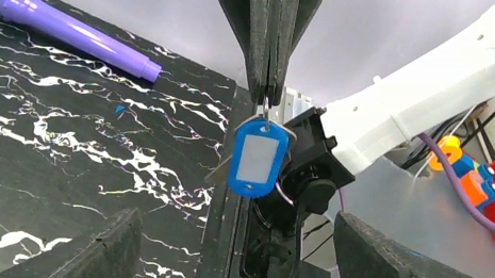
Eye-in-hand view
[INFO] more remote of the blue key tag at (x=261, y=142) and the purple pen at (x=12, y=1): purple pen
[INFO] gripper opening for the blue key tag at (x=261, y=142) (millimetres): 22
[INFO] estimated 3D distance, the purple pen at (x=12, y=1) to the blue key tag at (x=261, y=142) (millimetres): 491
